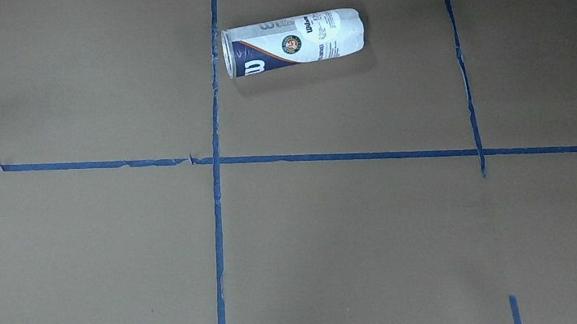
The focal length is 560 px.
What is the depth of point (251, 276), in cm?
77.1
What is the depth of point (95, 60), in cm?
89.0
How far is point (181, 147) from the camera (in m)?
0.842
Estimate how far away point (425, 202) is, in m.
0.820
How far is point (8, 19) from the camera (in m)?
0.916
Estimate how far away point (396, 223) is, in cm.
81.0
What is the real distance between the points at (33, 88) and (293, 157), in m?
0.413
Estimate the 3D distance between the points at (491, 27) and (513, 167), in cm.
24.8
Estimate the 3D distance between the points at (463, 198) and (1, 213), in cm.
66.1
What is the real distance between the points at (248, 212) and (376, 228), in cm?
18.5
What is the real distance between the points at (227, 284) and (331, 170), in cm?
22.1
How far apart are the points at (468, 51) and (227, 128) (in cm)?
41.8
